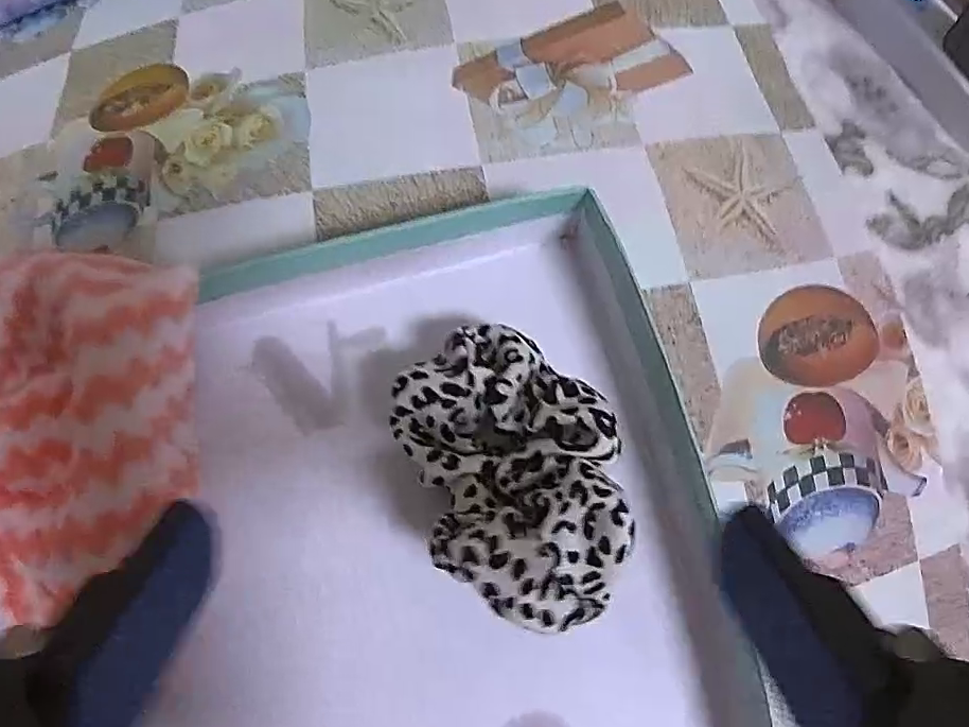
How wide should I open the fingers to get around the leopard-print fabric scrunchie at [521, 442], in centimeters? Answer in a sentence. The estimated width of the leopard-print fabric scrunchie at [521, 442] is 4.9 cm.
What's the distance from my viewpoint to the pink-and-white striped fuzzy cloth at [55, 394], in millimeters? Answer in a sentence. From the viewpoint of this photo, the pink-and-white striped fuzzy cloth at [55, 394] is 184 mm away.
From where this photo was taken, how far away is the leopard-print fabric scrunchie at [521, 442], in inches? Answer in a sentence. Along the camera's viewing axis, the leopard-print fabric scrunchie at [521, 442] is 7.1 in out.
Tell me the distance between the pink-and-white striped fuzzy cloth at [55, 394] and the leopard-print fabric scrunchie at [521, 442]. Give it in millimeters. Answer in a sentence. Measured in 3D, the distance from the pink-and-white striped fuzzy cloth at [55, 394] to the leopard-print fabric scrunchie at [521, 442] is 150 mm.
